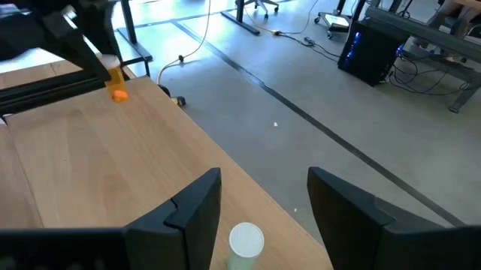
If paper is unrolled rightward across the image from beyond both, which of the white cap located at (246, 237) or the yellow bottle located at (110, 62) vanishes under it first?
the yellow bottle
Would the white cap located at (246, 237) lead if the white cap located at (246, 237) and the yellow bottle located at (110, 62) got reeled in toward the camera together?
yes
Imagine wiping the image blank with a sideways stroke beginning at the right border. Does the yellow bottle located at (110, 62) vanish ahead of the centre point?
no
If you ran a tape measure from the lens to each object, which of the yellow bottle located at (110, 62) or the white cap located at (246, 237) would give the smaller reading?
the white cap
